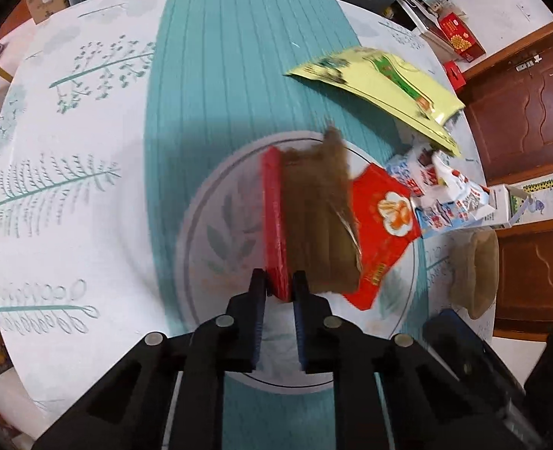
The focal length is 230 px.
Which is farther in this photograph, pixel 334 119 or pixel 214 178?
pixel 334 119

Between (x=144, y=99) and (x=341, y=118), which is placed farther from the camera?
(x=341, y=118)

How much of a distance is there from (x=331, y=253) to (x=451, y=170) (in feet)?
0.380

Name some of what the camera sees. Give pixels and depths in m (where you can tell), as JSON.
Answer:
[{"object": "brown basket", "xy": [476, 275]}, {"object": "yellow-green bag", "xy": [381, 85], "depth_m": 0.142}, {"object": "white plate", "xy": [206, 218], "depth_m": 0.141}]

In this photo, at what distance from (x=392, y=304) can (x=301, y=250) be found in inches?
4.44

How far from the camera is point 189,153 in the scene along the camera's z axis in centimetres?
14.1

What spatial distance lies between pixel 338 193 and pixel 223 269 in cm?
8.4

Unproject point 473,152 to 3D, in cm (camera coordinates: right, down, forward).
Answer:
(33.0, -11.7, 27.4)

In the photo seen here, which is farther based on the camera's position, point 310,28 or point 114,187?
point 310,28

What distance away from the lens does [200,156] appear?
14.3 cm

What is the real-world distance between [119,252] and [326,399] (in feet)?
0.629

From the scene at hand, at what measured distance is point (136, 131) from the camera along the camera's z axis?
0.130m

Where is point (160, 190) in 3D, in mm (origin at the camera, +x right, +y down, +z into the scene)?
(-73, -21, 133)

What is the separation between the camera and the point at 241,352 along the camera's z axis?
0.069 meters

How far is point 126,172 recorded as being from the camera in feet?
0.414

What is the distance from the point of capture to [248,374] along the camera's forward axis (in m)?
0.138

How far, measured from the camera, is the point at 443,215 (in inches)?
6.68

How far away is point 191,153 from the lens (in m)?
0.141
